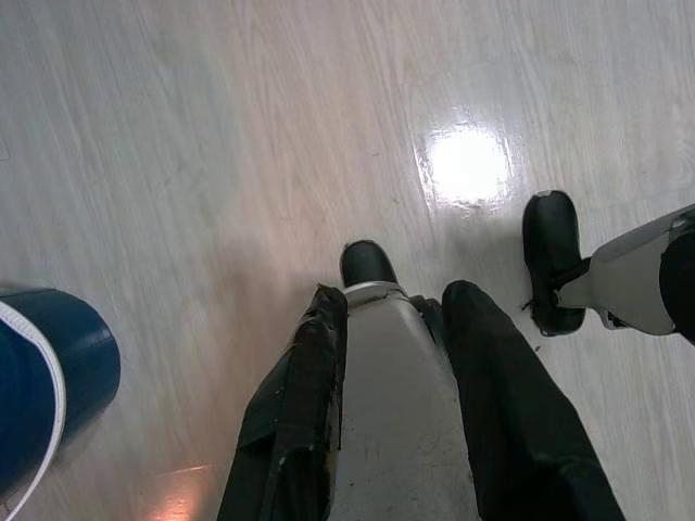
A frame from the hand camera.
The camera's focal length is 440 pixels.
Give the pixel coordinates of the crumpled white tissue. Not in this picture.
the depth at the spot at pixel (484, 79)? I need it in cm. About 58.1 centimeters.
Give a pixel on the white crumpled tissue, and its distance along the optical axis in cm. Not in view.
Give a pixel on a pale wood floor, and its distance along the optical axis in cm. (218, 142), 60.4 centimeters
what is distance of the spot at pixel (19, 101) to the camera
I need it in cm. About 59.9 centimeters.
